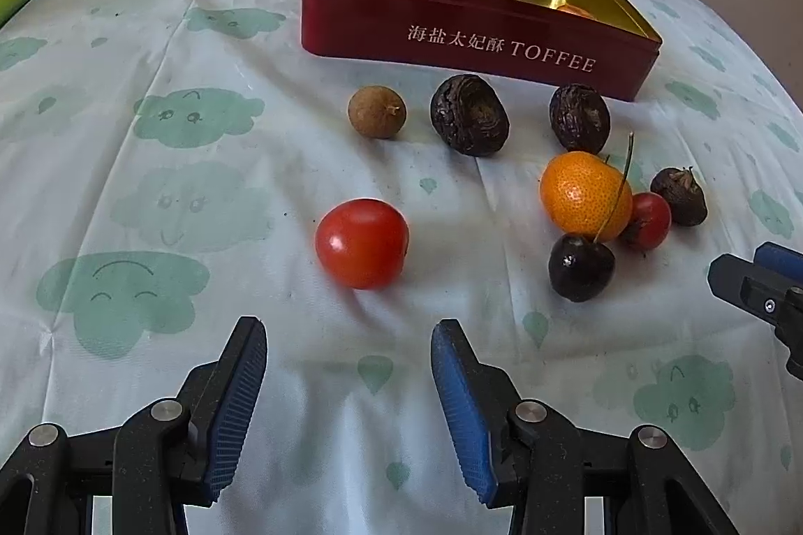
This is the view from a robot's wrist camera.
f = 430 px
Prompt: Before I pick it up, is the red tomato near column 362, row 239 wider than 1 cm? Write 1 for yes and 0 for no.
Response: 1

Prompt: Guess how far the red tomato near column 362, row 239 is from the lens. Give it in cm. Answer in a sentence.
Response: As far as I can tell, the red tomato near column 362, row 239 is 13.5 cm from the camera.

